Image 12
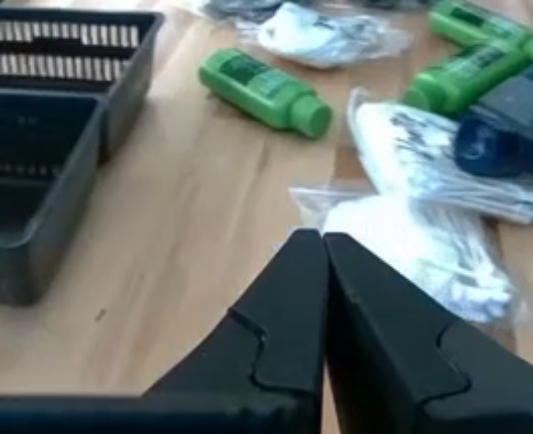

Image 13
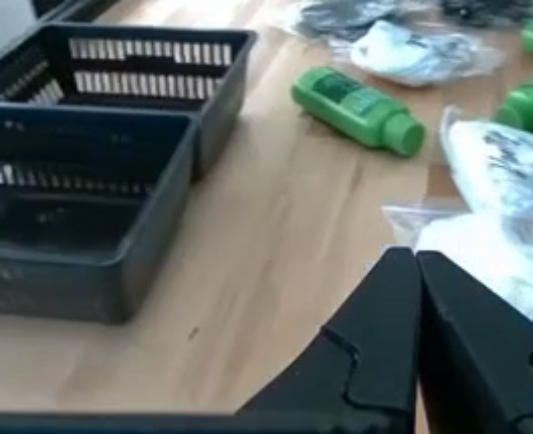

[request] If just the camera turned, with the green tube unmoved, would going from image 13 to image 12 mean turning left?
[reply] no
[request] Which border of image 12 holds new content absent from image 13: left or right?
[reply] right
